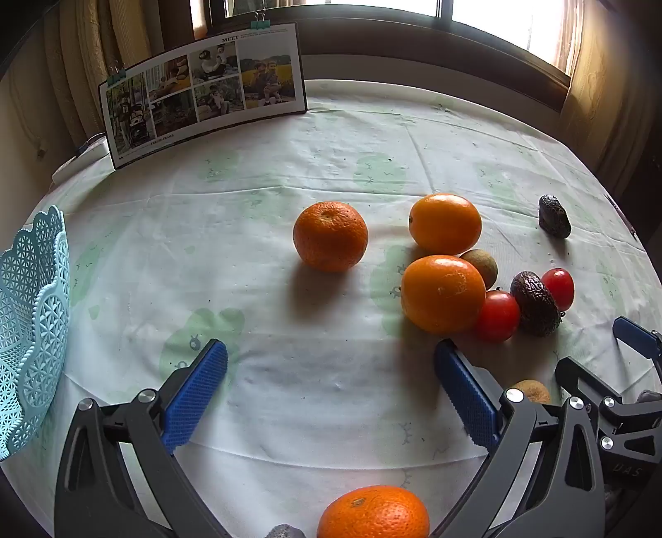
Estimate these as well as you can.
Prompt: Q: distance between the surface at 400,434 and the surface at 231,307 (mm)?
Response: approx. 104 mm

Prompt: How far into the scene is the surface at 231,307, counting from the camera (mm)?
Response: approx. 128 mm

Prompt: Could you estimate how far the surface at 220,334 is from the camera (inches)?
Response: approx. 4.7 in

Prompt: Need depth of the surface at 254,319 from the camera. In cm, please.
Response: approx. 12.4 cm

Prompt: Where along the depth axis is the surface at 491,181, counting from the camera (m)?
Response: approx. 0.206 m

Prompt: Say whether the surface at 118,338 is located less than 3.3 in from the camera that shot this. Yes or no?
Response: no

